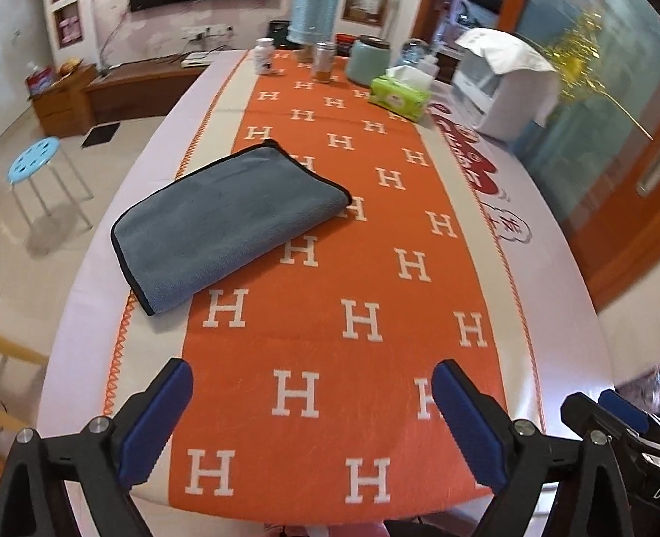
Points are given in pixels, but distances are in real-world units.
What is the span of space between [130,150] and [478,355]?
6.714ft

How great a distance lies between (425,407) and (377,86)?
65.5 cm

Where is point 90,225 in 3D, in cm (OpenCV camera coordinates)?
(-120.3, -23.3, 117.1)

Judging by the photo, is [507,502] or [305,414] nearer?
[507,502]

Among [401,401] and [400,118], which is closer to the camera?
[401,401]

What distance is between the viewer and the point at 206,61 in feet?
4.998

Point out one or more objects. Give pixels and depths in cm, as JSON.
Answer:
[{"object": "white appliance", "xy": [508, 88], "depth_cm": 54.8}, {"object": "black hem", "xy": [132, 282], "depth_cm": 27.3}, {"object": "blue cylinder", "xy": [314, 16], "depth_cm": 63.3}, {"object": "orange H-patterned table runner", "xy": [336, 319], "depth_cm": 32.6}, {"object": "green tissue box", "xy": [402, 95], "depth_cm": 60.0}, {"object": "teal jar", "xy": [368, 61], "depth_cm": 65.2}]

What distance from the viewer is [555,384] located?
0.327 meters

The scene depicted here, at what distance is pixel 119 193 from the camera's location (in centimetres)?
37.4

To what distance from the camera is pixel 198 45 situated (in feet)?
5.306

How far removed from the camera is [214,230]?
34.6 centimetres

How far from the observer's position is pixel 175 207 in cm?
36.0

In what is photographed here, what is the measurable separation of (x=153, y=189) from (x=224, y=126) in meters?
0.200

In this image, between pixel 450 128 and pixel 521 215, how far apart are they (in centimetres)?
30.0

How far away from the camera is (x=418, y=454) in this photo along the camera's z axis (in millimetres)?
257

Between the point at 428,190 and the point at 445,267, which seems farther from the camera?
the point at 428,190

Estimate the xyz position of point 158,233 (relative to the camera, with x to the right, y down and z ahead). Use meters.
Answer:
(-0.212, -0.046, 0.331)

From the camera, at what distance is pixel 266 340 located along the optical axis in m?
0.298
